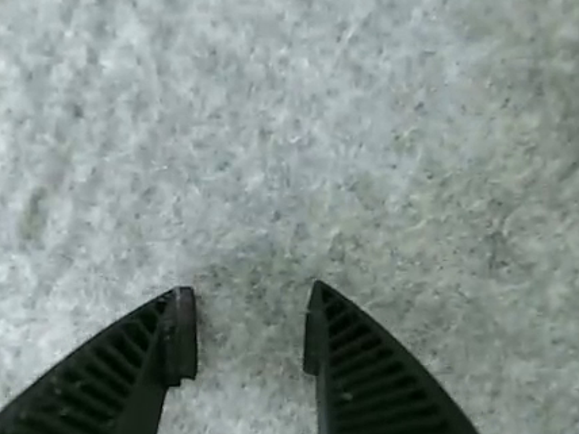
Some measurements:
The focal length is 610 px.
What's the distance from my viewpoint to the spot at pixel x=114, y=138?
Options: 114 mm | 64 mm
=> 114 mm
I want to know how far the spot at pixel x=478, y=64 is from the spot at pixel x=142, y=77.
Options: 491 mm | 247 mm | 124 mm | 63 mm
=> 63 mm
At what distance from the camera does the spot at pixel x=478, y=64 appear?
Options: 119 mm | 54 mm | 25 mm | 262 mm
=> 119 mm
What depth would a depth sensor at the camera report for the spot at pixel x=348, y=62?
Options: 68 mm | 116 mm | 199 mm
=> 116 mm
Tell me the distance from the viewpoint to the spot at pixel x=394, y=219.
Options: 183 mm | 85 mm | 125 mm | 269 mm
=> 125 mm
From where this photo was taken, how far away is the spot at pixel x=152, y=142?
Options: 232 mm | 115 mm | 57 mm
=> 115 mm
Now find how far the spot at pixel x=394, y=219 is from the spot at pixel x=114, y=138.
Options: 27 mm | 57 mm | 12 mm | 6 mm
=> 57 mm
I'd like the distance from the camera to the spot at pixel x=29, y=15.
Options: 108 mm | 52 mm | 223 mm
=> 108 mm
